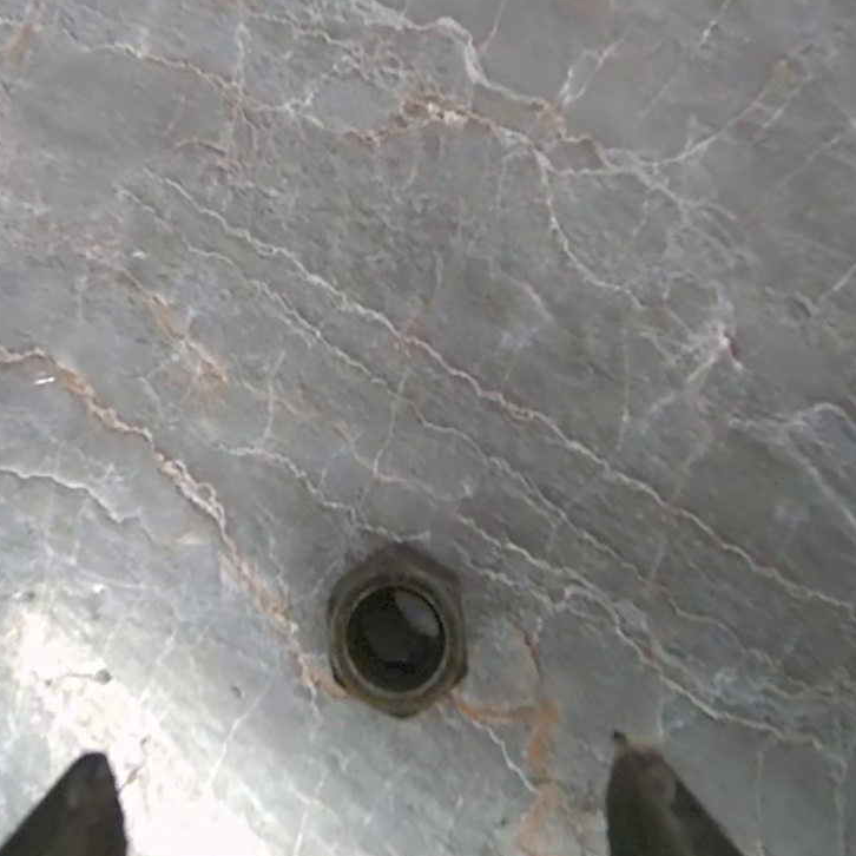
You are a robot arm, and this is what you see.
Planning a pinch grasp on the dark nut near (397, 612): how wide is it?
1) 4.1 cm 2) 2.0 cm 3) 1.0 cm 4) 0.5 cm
2
